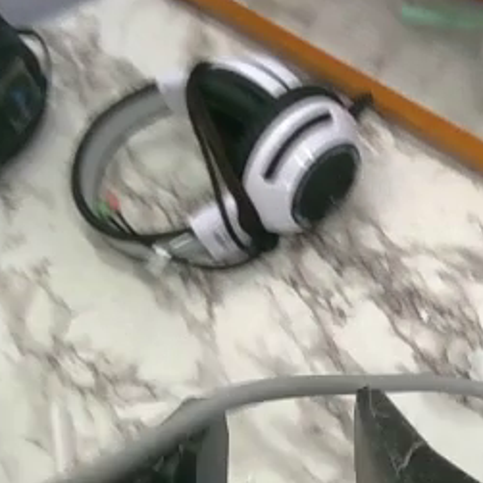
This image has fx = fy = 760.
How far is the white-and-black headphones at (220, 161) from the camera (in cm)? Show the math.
Real span ≈ 14.3 cm
Endpoints: (220, 60), (220, 266)
Span in the image = 266 - 60 = 206 px
Distance = focal length · real span / span in the image = 760 · 14.3 / 206 = 52.8 cm
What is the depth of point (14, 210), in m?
0.59
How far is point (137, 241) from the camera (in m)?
0.52
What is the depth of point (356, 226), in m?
0.57
